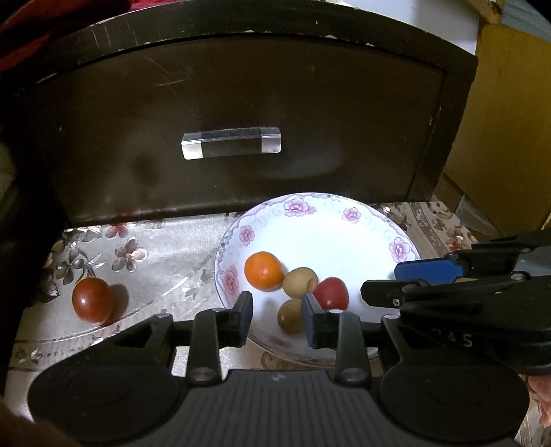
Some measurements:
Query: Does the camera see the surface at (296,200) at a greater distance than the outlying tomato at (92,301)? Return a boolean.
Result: True
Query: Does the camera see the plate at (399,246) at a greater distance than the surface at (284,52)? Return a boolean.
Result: True
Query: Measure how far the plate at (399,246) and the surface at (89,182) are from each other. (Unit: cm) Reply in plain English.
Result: Measured point to point, the plate at (399,246) and the surface at (89,182) are 33.0 centimeters apart.
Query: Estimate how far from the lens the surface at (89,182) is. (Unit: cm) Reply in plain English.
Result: From the viewpoint of this photo, the surface at (89,182) is 22.0 centimeters away.
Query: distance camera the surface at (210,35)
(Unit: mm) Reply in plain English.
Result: From the viewpoint of this photo, the surface at (210,35) is 151 millimeters away.
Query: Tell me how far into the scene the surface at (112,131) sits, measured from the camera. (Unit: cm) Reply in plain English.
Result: The surface at (112,131) has a depth from the camera of 19.0 centimeters.
